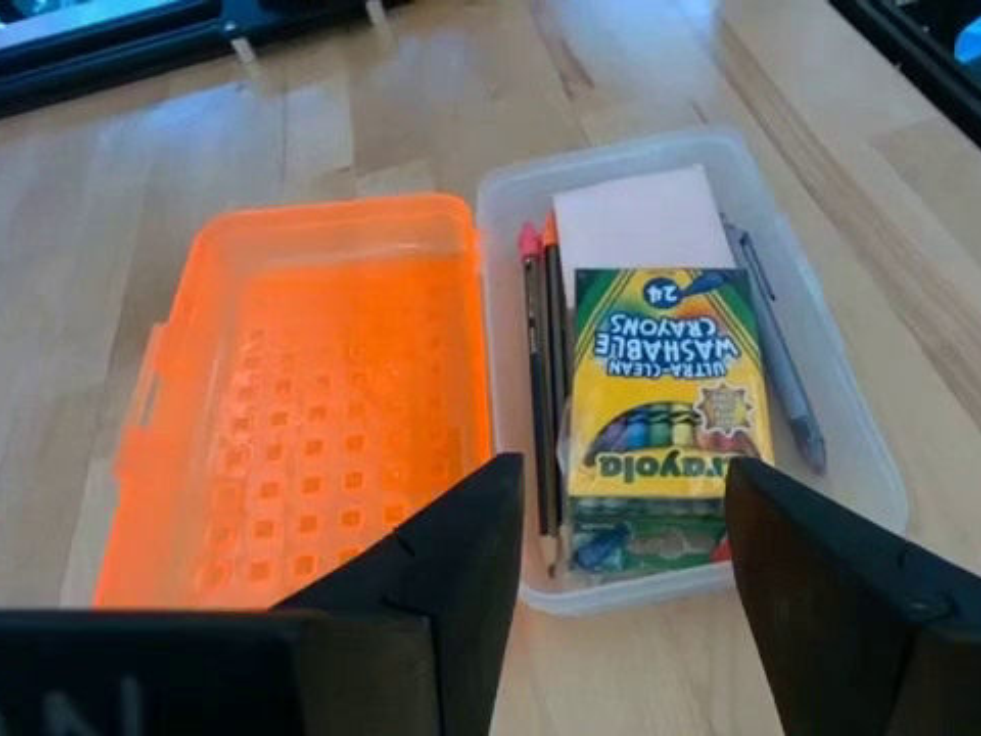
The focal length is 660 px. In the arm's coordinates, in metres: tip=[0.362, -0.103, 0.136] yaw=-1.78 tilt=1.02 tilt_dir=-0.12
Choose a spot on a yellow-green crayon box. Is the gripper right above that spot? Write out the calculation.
Yellow-green crayon box: at (669, 391)
Going straight down, the gripper lands at: (659, 690)
Gap right in the image ≈ 0.012 m
Gap up in the image ≈ 0.092 m
Image right, in the arm's axes = (cos(yaw), sin(yaw)) = (cos(-1.78), sin(-1.78)) = (-0.208, -0.978)
Image up, in the arm's axes = (-sin(yaw), cos(yaw)) = (0.978, -0.208)
Move = gap right × image right + gap up × image up = 0.012 × (-0.208, -0.978) + 0.092 × (0.978, -0.208) = (0.087, -0.031) m
New position = tip + move = (0.362, -0.103) + (0.087, -0.031) = (0.449, -0.134) m
Length of the move = √(0.087² + (-0.031)²) = 0.092 m
Lined up (within 0.02 m)? 0.092 ≥ 0.02, so no
